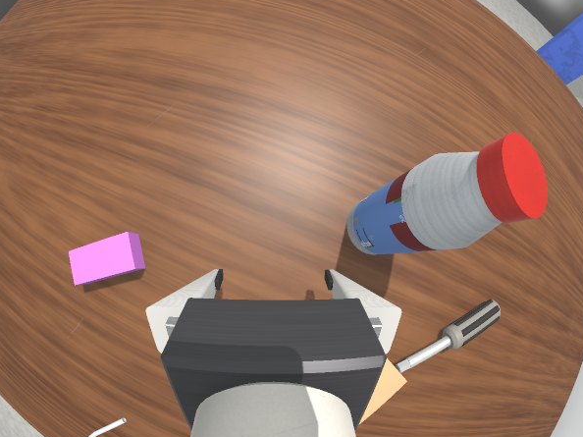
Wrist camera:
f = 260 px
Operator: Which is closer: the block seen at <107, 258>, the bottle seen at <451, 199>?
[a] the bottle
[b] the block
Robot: a
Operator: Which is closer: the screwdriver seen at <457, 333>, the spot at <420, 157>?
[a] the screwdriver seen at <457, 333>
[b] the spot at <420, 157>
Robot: a
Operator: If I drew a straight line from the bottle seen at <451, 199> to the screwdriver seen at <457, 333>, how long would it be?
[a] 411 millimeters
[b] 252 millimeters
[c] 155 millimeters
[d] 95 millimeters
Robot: c
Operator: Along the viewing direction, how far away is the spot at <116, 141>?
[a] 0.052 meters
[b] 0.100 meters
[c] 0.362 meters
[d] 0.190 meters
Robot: d
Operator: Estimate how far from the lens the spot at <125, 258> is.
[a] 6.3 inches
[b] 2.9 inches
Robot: a
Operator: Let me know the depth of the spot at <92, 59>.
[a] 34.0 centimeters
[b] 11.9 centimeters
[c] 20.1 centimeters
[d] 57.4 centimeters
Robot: c
